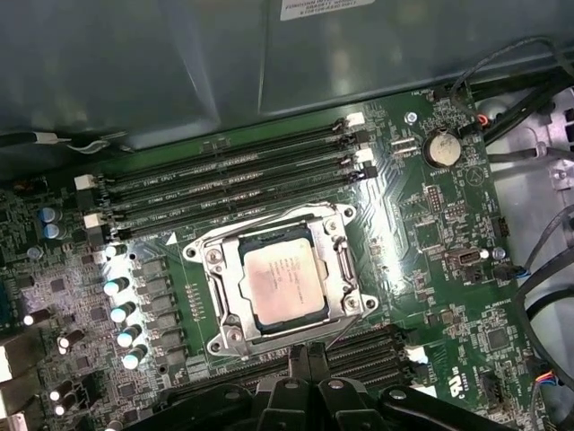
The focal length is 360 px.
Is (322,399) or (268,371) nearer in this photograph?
(322,399)

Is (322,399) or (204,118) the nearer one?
(322,399)

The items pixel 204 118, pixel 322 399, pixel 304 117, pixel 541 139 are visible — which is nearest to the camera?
pixel 322 399

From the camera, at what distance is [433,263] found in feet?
0.712

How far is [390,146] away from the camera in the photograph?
215mm

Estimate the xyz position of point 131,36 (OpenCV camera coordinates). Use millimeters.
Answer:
(-44, -52, 100)

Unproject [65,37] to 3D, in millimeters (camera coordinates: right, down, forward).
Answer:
(-58, -48, 93)

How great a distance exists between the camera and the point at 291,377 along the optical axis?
11.4 cm

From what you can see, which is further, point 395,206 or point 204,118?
point 395,206

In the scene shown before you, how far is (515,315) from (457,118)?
129mm

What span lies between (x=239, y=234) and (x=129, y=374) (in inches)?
3.93

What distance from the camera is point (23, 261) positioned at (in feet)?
0.634

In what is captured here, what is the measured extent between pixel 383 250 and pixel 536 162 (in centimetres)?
13.0

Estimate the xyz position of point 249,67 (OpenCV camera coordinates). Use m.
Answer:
(-0.014, -0.058, 0.136)

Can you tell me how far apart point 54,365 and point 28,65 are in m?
0.165

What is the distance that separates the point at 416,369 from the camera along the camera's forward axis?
197 mm

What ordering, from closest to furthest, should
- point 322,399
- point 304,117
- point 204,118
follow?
point 322,399
point 204,118
point 304,117

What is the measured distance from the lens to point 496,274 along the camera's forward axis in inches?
8.62

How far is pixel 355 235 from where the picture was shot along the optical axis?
0.212 meters

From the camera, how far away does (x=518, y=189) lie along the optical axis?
0.786ft

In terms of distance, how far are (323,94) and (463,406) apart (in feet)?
0.675

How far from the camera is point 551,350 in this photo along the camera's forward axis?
238 millimetres
